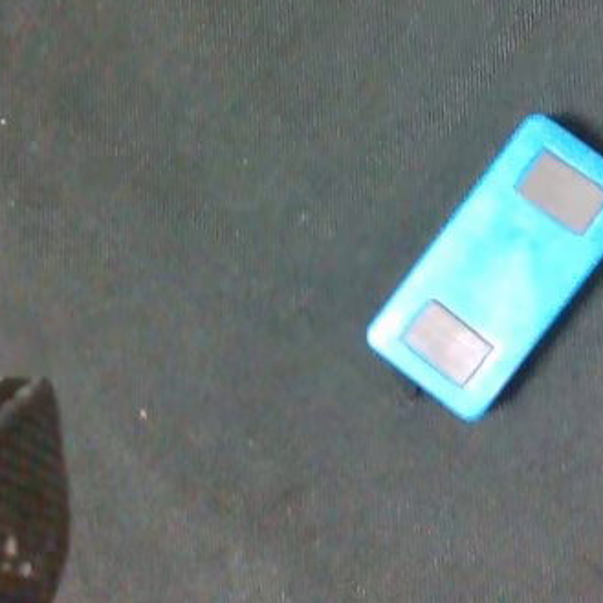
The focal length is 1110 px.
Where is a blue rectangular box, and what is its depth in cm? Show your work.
Location: (508, 263)
Edge pixels: (414, 386), (596, 149)
Size in pixels = √((596 − 414)² + (386 − 149)²) = 299 px
True size ≈ 11.2 cm
Depth = focal length × true size ÷ size in pixels = 1110 × 11.2 ÷ 299 = 41.6 cm
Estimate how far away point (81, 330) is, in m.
0.466
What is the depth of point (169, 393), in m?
0.458
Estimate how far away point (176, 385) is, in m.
0.458
